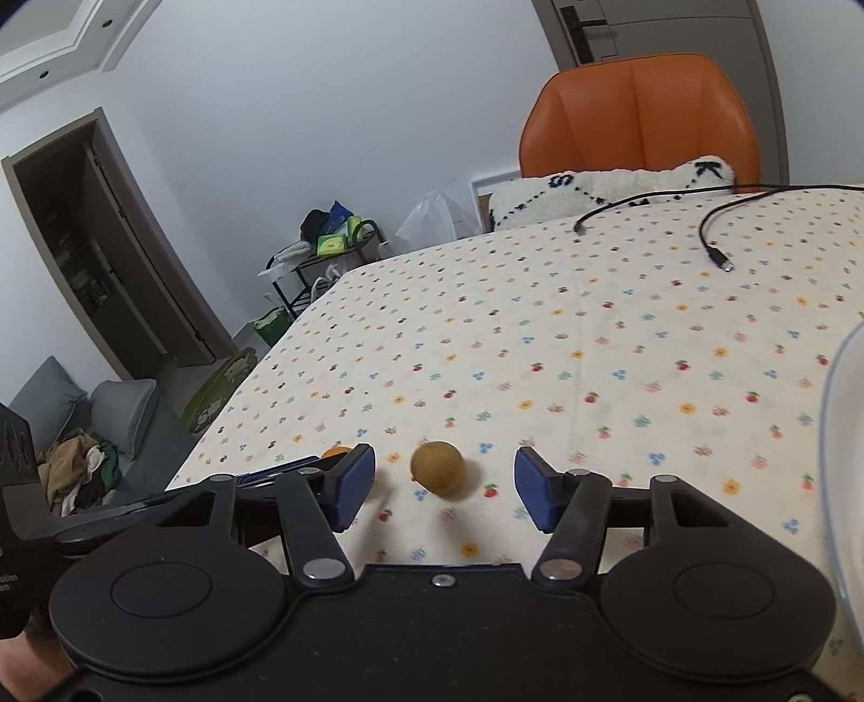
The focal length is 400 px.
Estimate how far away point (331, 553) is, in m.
0.06
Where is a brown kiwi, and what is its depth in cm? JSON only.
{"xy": [437, 467], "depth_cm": 18.2}
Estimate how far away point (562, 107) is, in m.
0.66
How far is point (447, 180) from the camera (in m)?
1.60
